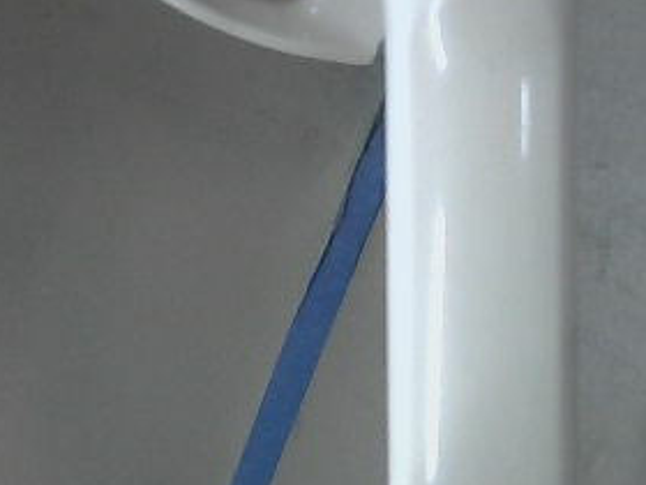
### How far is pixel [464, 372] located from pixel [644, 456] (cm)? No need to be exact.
11

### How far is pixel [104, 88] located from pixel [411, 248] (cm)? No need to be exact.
17

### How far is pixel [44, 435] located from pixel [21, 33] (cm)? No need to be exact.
11

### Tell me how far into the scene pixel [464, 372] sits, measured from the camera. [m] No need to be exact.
0.13

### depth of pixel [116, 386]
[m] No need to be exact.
0.29

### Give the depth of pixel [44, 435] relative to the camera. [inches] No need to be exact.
12

